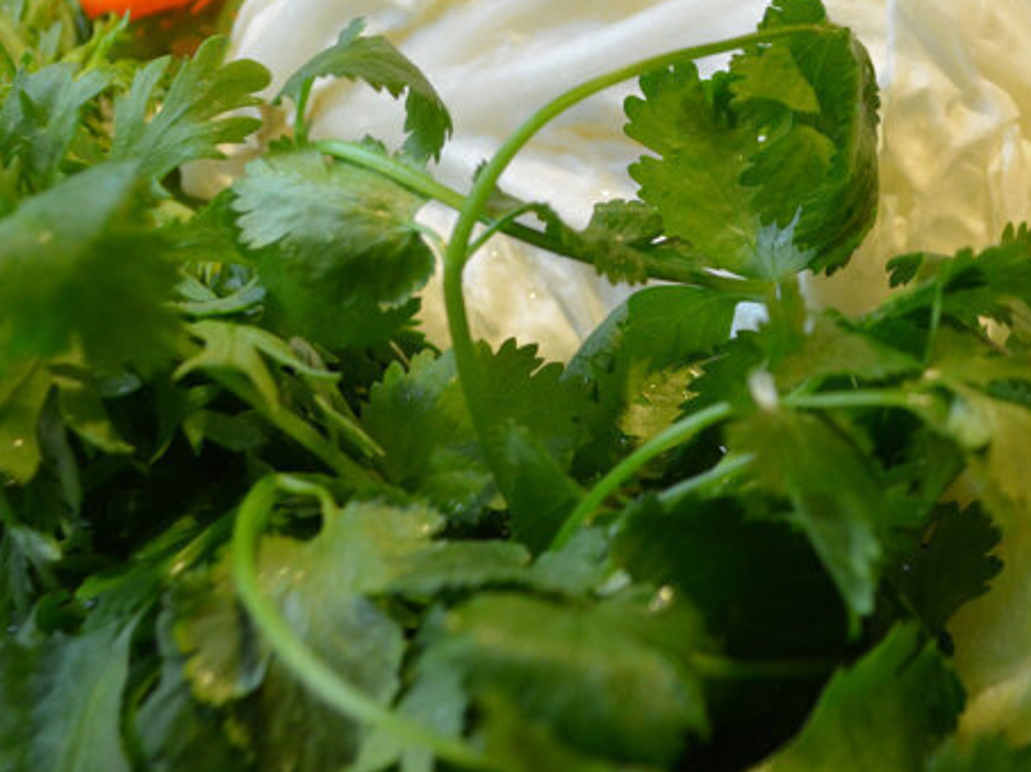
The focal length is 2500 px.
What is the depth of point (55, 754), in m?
0.25
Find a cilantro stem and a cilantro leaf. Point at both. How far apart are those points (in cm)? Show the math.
Cilantro stem: at (495, 181), depth ~ 27.7 cm
Cilantro leaf: at (763, 149), depth ~ 28.6 cm
Difference across the image ~ 3.0 cm
Depth difference = 28.6 - 27.7 = 0.9 cm
Total distance = sqrt(difference across the image**2 + depth difference**2) = sqrt(3.0**2 + 0.9**2) = 3.1 cm
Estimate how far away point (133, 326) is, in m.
0.25
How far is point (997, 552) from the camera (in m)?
0.27
